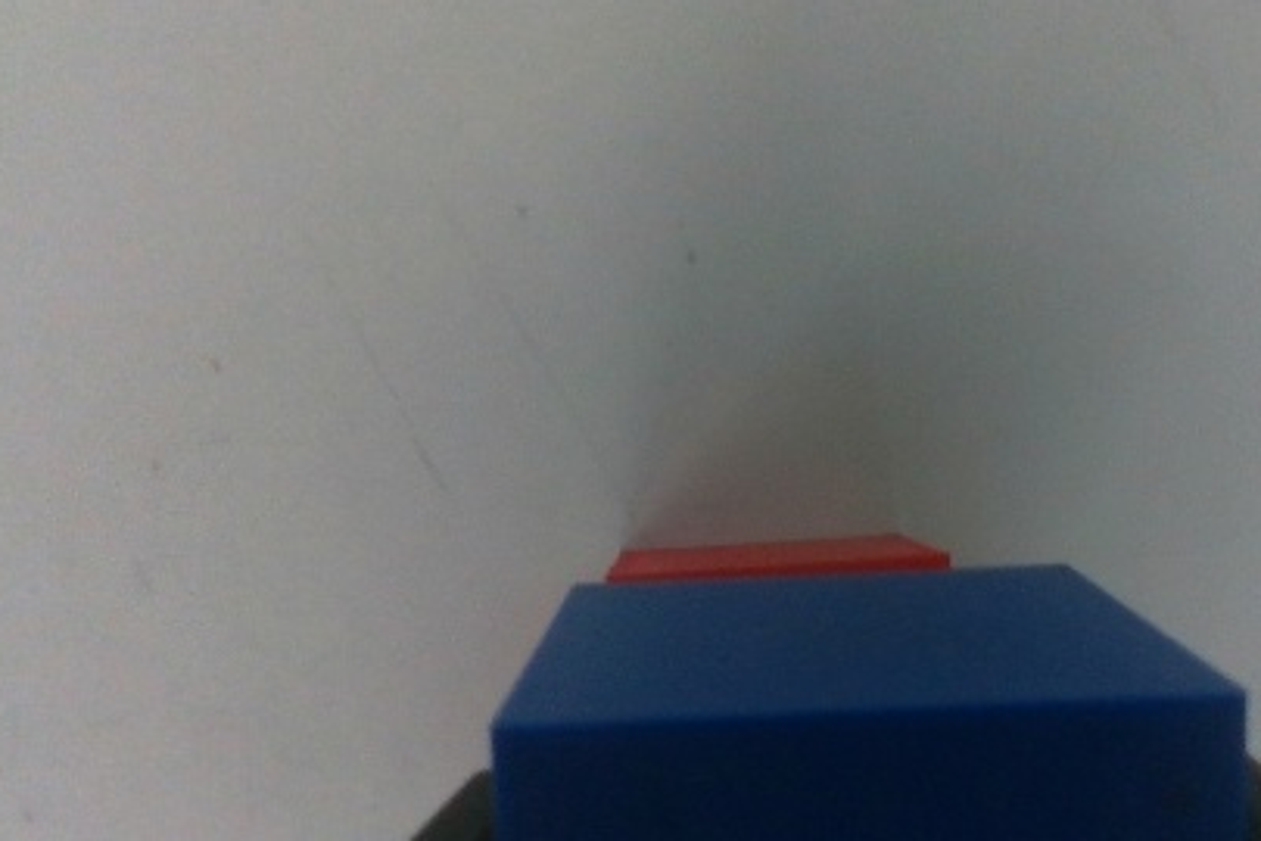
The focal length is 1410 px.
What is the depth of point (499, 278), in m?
0.23
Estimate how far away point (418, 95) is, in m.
0.23
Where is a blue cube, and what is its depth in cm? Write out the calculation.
Position in the image: (870, 786)
Edges: (499, 816), (1243, 816)
Size in the image = 1243 - 499 = 744 px
Actual size ≈ 5.2 cm
Depth = focal length · actual size / size in the image = 1410 · 5.2 / 744 = 9.9 cm
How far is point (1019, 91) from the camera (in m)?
0.24
